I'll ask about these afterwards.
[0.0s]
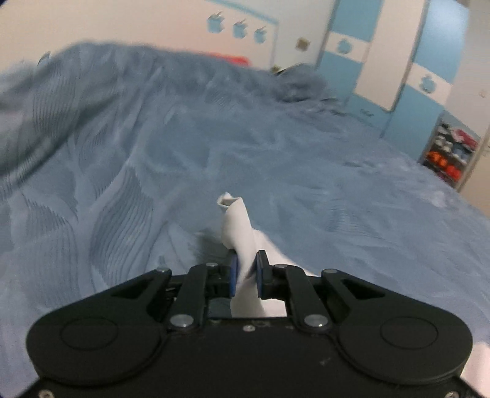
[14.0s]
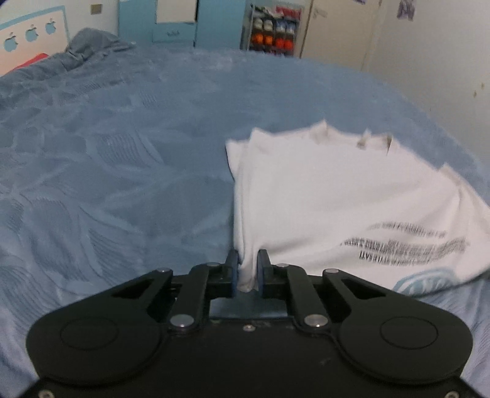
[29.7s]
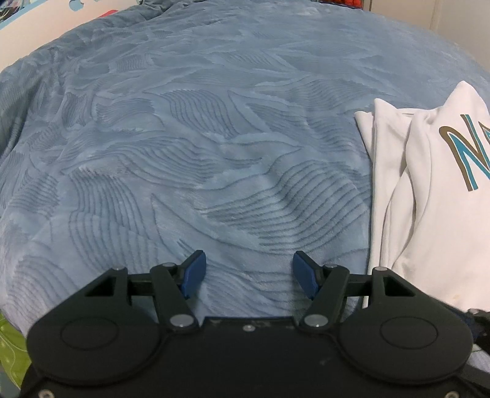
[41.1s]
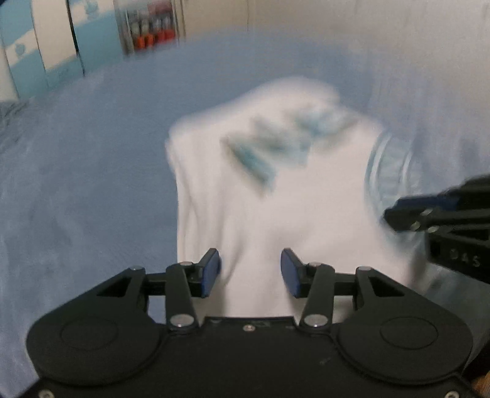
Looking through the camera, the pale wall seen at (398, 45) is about 95 cm away.
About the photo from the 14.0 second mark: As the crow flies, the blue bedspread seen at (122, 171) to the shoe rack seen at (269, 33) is 215 cm.
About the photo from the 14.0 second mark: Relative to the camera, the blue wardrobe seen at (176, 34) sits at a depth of 142 cm.
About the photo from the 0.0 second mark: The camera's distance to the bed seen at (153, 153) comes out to 31 cm.
